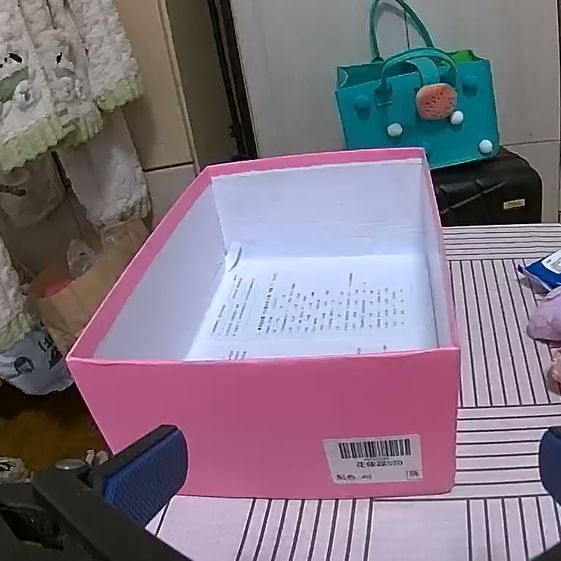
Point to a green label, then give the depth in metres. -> No green label visible.
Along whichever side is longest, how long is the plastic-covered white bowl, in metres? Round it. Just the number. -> No plastic-covered white bowl visible.
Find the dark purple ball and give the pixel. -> Dark purple ball not found.
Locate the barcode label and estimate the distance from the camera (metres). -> x=372, y=459, 0.28 m
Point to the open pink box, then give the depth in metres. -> x=272, y=415, 0.26 m
